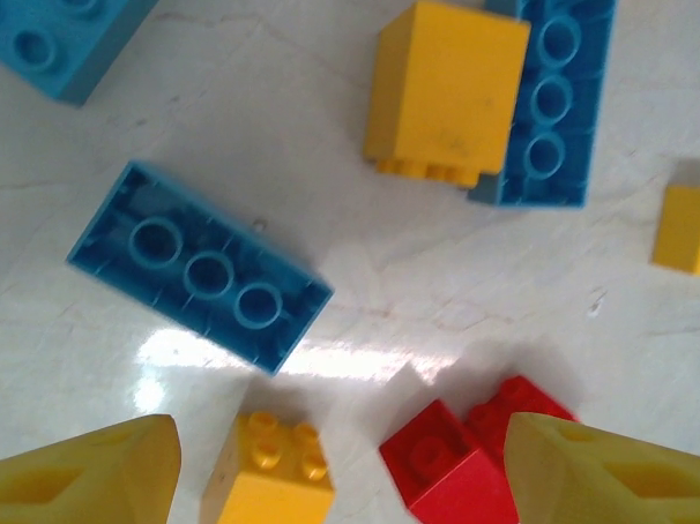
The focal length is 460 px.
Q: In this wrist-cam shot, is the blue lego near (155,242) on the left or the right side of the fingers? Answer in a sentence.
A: The answer is left.
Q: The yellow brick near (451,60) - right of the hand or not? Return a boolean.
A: true
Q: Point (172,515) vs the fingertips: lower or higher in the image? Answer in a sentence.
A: In the image, point (172,515) appears lower than the fingertips.
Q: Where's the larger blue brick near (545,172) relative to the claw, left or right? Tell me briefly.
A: Right, that's it.
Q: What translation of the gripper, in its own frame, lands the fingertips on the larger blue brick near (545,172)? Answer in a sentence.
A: It's 6.3 cm right, 3.8 cm up and 6.9 cm forward.
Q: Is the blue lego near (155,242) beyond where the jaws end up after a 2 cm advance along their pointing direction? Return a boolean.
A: true
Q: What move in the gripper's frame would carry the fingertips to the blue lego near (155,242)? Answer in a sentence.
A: In the end effector's own frame, reaching the blue lego near (155,242) takes a move of 5.2 cm left, 2.3 cm up and 4.9 cm forward.
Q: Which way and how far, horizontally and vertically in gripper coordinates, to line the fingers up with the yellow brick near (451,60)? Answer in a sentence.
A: To center the yellow brick near (451,60) on the tool axis, the gripper moves 2.8 cm right and 6.9 cm up.
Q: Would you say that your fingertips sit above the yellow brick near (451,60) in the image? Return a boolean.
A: False.
